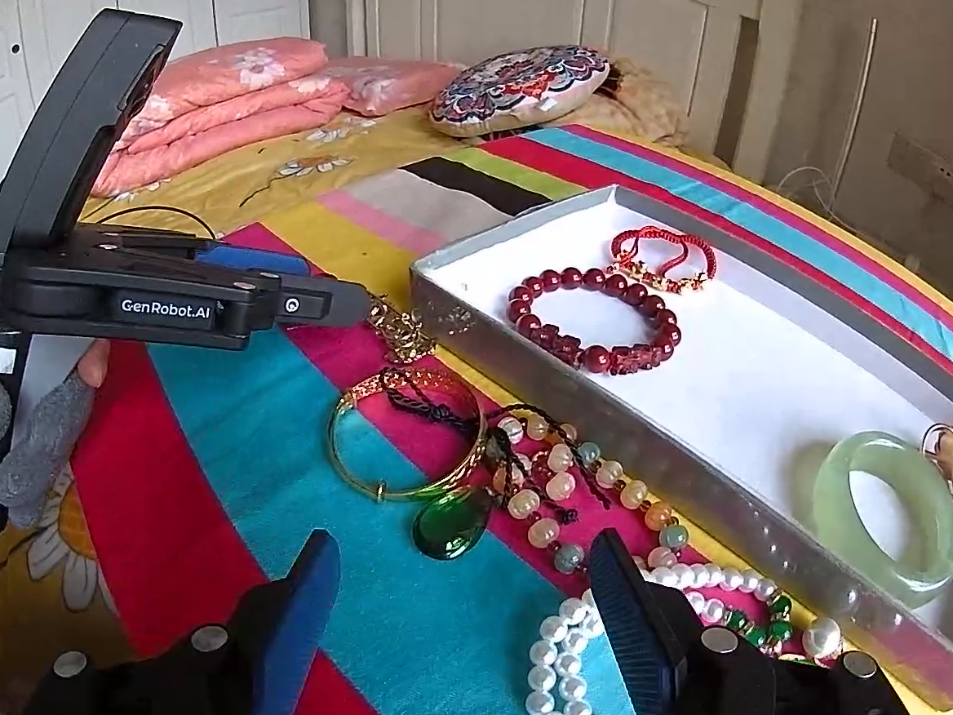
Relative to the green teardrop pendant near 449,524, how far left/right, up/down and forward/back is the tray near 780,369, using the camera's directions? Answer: 16.1 centimetres to the right, 5.8 centimetres up, 5.6 centimetres forward.
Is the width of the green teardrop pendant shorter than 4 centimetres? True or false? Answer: True.
